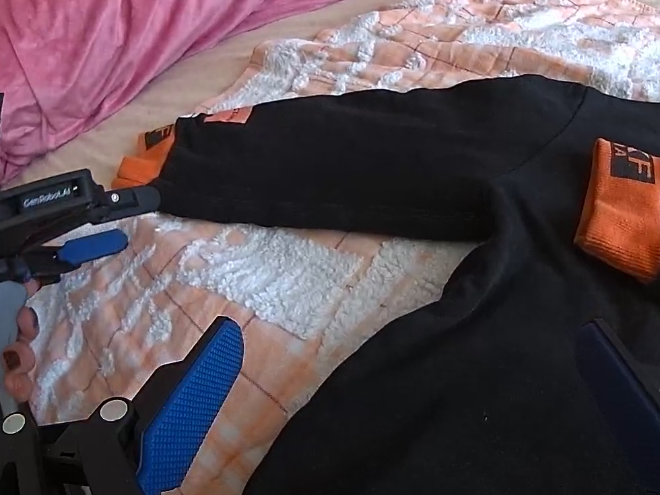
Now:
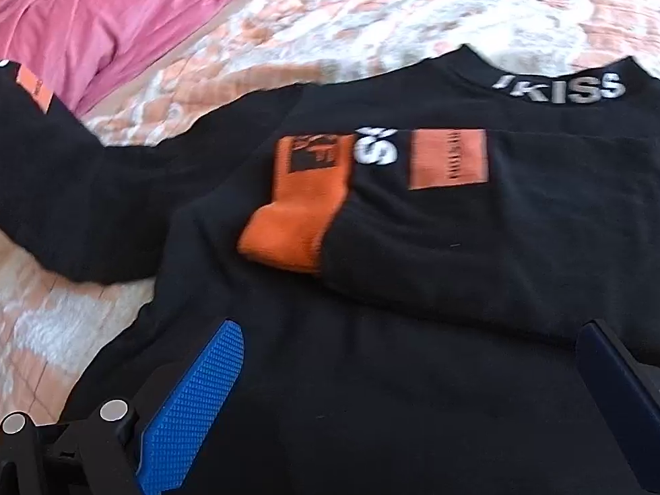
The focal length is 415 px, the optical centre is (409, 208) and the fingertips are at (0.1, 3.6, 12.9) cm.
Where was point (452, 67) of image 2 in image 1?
out of view
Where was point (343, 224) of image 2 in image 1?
out of view
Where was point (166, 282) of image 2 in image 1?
[496, 253]
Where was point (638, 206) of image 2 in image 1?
out of view
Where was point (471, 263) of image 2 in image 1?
out of view
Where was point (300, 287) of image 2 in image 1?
[624, 288]
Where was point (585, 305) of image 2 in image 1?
out of view
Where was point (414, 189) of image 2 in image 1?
out of view
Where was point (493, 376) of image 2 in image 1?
out of view
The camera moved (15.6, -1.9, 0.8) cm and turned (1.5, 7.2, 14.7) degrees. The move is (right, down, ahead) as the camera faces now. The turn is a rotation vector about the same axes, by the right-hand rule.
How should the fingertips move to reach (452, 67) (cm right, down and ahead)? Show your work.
Match in image 1: out of view, so can't triangulate
Depth ~ 29.3 cm
Right of the camera ~ 3.2 cm
Down from the camera ~ -10.4 cm
Offset = (right, down, depth) - fingertips = (3.2, -10.4, 29.3) - (0.1, 3.6, 12.9) = (3.1, -14.0, 16.4) cm
Would closing now pinch that exact spot? no
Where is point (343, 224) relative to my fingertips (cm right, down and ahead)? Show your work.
Match in image 1: out of view, so can't triangulate
Depth ~ 20.3 cm
Right of the camera = (x - centre x) * depth / focal length = (343 - 409) * 20.3 / 415 = -3.2 cm
Down from the camera = (y - centre y) * depth / focal length = (224 - 208) * 20.3 / 415 = 0.8 cm
Offset = (right, down, depth) - fingertips = (-3.2, 0.8, 20.3) - (0.1, 3.6, 12.9) = (-3.3, -2.8, 7.4) cm
Would closing now pinch that exact spot? no
